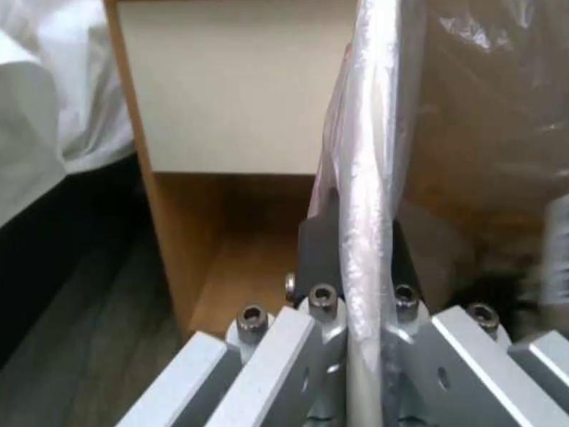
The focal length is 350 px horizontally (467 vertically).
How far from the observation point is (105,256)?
0.738 m

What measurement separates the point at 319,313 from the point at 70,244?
1.502 ft

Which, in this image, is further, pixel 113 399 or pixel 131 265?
pixel 131 265

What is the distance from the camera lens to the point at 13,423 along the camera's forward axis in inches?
18.55

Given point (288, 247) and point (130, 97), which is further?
point (288, 247)

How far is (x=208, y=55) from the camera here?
34.1cm

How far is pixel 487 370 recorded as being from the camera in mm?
71

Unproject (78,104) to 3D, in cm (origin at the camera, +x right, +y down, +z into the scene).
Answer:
(-22.3, -8.8, 39.3)

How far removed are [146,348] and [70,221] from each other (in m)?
0.251

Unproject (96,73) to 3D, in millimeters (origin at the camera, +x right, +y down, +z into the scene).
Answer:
(-213, -119, 411)

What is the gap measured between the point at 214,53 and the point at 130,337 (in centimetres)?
47.7

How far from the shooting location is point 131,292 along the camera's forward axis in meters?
0.730

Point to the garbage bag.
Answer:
(367, 143)

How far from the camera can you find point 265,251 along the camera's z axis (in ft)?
2.208

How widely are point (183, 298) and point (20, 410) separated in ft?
0.730

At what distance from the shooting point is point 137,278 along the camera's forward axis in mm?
753

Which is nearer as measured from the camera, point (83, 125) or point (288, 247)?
point (83, 125)

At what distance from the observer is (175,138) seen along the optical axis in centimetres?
39.2
